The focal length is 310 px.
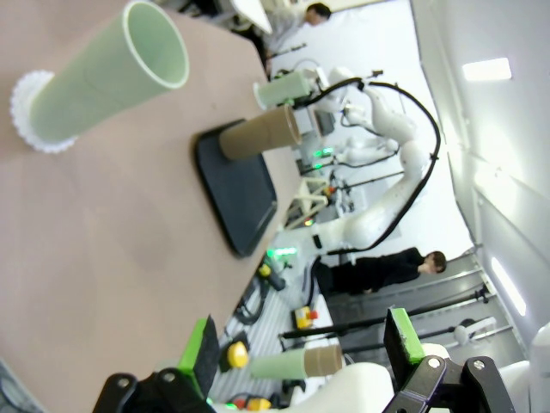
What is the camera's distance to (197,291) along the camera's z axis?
1.514 ft

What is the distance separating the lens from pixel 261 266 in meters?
0.990

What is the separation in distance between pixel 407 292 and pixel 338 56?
2.986 m

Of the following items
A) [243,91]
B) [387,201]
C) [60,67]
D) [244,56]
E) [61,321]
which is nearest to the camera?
[61,321]

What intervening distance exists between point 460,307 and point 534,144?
213.6 cm

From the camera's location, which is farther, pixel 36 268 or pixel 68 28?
pixel 68 28

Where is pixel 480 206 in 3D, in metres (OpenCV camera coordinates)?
(2.572, -0.064, 3.341)

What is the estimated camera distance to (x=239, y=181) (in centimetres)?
69.7

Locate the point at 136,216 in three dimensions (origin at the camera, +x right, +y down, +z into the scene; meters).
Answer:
(-0.180, 0.007, 0.377)

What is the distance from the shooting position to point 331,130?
2.447 metres

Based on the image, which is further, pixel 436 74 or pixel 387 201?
pixel 436 74

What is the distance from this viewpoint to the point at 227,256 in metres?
0.576

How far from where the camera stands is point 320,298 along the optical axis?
4.753 feet

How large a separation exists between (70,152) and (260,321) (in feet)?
2.624

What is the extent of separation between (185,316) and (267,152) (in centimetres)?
62.9

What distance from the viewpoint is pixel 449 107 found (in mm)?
3249

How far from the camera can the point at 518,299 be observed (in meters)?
2.704

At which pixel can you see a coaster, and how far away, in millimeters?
(23, 101), 229 millimeters

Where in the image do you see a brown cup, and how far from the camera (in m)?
(258, 138), 0.607 m
